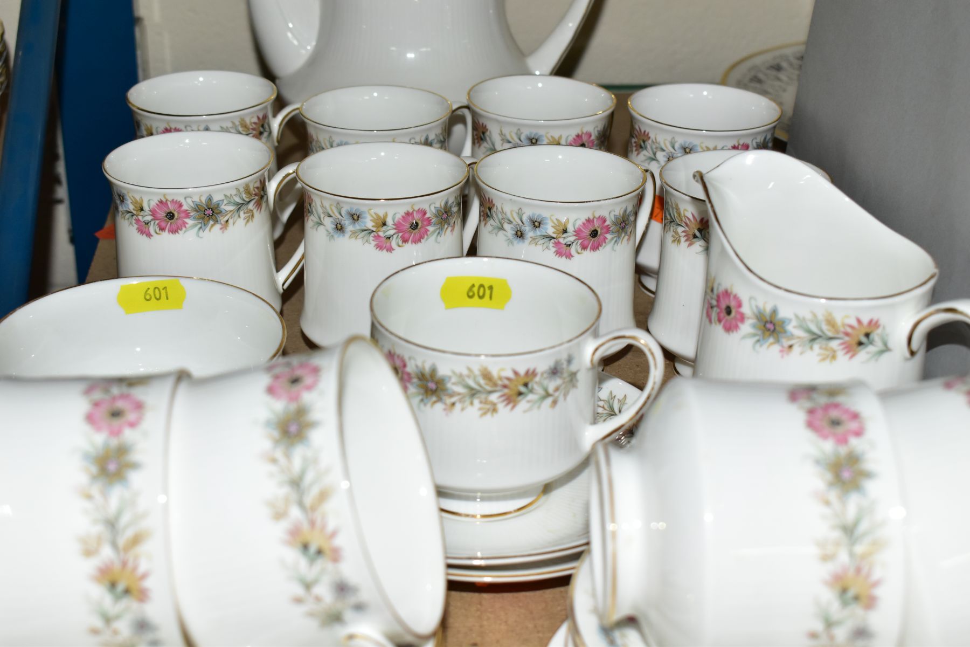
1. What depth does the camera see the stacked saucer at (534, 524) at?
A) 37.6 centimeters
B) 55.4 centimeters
B
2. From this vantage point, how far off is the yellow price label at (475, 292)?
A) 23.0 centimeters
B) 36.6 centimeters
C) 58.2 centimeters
C
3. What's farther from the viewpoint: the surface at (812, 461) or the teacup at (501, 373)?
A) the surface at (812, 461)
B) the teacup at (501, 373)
B
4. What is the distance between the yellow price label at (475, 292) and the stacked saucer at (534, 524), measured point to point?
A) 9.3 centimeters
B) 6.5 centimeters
A
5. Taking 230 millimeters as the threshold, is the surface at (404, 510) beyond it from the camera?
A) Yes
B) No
A
